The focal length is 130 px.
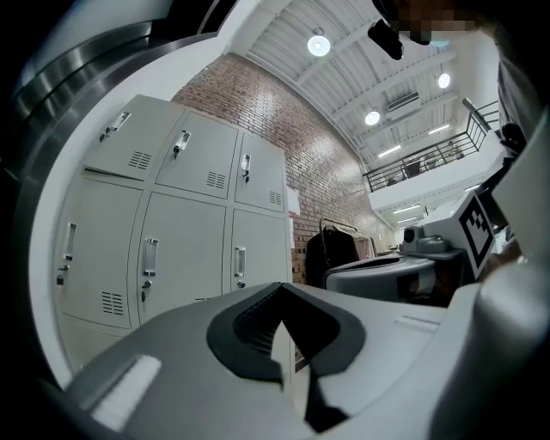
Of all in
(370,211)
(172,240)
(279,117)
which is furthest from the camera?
(370,211)

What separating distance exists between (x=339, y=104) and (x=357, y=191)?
330.3cm

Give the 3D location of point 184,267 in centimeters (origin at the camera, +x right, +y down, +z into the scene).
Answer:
(-27.9, 15.0, 33.1)

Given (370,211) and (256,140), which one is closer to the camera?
(256,140)

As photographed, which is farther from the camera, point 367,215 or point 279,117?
point 367,215

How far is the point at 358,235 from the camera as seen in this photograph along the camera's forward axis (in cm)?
151.1

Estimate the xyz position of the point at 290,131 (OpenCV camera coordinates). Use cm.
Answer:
(21.0, -136.1, 179.1)

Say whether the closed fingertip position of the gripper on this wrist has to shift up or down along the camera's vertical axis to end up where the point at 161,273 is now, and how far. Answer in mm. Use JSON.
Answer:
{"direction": "down", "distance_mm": 107}

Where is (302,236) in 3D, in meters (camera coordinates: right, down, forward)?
(0.267, 0.193, 1.331)

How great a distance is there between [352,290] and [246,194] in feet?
1.687

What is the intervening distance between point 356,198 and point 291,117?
92.10 inches

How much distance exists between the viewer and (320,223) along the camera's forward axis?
124.4 cm

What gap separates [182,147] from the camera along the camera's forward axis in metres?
0.408

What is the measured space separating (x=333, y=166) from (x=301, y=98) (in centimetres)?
234.6

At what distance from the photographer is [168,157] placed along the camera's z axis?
367 millimetres

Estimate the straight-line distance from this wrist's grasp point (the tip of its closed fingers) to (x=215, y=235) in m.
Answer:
0.380

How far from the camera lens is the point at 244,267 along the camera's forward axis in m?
0.452

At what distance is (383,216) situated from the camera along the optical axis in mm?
4304

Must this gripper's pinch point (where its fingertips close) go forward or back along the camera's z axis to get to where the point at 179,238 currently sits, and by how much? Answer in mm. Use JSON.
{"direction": "forward", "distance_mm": 235}

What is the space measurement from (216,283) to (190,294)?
0.088 metres

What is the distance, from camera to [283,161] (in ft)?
2.495

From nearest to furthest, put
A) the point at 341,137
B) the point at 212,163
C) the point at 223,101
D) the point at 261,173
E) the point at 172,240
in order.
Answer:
the point at 172,240
the point at 212,163
the point at 261,173
the point at 223,101
the point at 341,137

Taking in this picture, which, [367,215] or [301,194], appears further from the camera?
[367,215]

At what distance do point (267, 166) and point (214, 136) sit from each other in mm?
306

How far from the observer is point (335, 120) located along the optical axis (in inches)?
146.01

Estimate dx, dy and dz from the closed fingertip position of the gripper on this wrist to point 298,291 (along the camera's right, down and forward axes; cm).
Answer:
(0.8, 0.1, -2.2)

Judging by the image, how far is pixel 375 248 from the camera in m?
1.433
